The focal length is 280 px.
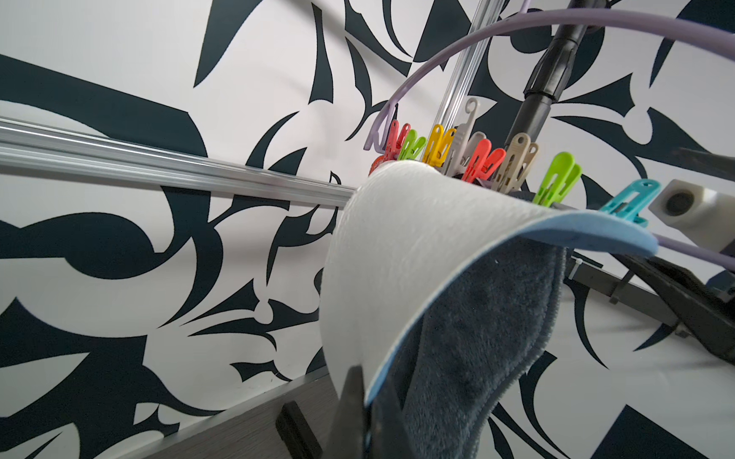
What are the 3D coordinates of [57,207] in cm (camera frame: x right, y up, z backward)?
(-30.2, 2.0, -26.9)

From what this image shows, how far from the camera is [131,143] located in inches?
10.80

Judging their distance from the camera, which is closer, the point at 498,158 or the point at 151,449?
the point at 498,158

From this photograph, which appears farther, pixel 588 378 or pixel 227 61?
pixel 588 378

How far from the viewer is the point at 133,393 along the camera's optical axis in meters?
0.392

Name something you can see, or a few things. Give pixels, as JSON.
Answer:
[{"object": "teal peg", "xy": [630, 201]}, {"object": "fuzzy dark grey-blue insole", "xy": [476, 332]}]

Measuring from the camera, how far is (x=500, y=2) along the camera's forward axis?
1.939 feet

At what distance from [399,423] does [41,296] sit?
40.8 centimetres

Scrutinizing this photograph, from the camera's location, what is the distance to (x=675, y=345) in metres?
0.423

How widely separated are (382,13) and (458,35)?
232 millimetres

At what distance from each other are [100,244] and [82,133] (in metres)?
0.116

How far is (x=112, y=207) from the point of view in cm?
29.9

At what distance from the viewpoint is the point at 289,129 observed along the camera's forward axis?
404mm

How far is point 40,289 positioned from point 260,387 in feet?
1.292

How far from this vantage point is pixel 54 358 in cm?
31.4

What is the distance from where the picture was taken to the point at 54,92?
9.31 inches

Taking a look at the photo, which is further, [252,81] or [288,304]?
[288,304]

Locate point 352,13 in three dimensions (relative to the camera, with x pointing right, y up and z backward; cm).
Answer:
(-2.2, 28.7, -39.5)
